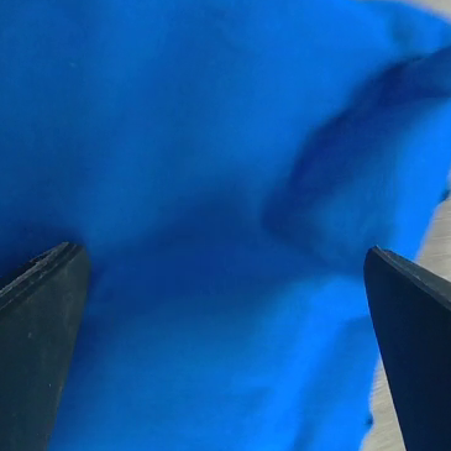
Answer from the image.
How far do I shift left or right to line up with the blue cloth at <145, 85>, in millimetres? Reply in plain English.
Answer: Seen from the wrist camera, the blue cloth at <145, 85> is offset from the fingertips by 24 mm left.
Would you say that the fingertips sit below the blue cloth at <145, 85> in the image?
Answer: Yes.
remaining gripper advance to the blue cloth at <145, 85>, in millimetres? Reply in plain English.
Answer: The along-axis distance from the fingertips to the blue cloth at <145, 85> works out to 39 mm.
